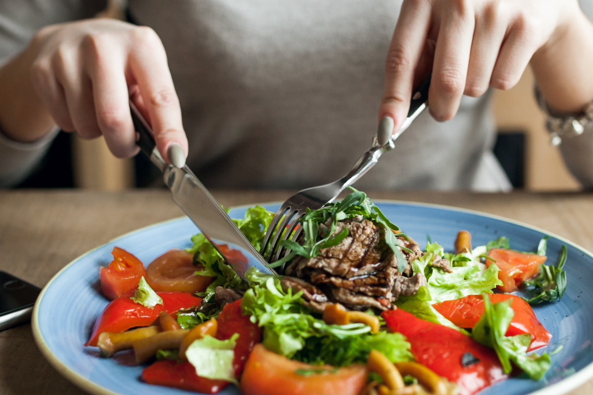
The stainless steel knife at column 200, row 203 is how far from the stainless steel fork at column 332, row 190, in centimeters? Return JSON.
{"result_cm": 6.9}
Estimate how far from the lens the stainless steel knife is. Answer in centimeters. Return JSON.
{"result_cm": 45.0}
